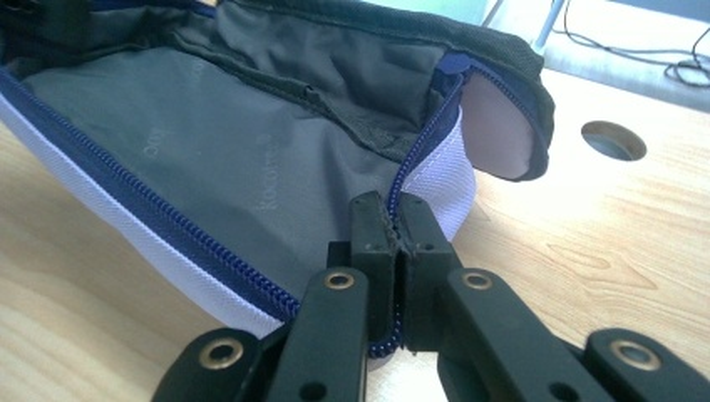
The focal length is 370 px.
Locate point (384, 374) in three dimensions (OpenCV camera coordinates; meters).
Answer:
(0.014, 0.083, 0.174)

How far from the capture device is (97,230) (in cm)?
21.8

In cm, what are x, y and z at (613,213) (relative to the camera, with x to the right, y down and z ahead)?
(17.5, 0.9, 24.4)

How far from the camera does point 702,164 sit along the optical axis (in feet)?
0.915

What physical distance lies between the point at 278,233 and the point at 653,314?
0.699 ft

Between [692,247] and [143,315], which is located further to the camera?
[692,247]

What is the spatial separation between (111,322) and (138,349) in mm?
22

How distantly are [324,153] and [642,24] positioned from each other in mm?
1770

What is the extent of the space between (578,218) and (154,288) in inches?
10.34

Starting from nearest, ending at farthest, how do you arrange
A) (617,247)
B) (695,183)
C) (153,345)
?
(153,345), (617,247), (695,183)

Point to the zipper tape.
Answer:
(419,158)

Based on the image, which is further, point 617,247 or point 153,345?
point 617,247

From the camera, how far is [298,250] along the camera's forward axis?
111 mm

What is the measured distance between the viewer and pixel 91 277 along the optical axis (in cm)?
19.8

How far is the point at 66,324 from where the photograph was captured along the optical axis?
0.597ft

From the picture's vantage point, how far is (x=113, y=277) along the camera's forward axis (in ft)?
0.652

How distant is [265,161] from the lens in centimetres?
14.5

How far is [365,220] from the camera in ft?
0.293
